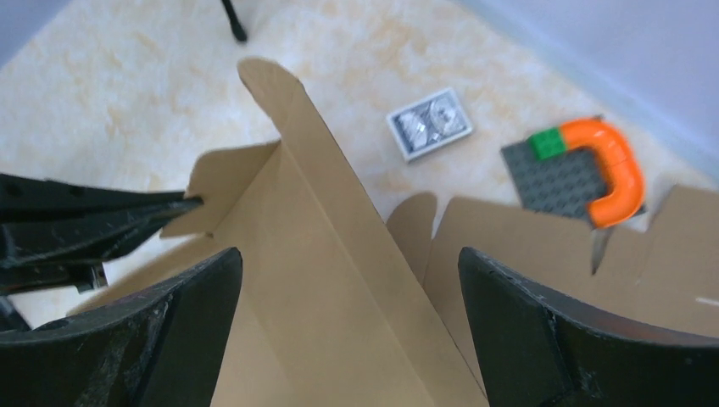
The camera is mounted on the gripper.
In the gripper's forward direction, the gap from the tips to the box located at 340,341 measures 2.2 cm.
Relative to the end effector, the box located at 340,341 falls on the left.
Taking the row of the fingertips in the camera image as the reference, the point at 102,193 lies above it.
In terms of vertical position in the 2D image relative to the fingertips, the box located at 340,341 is further down.
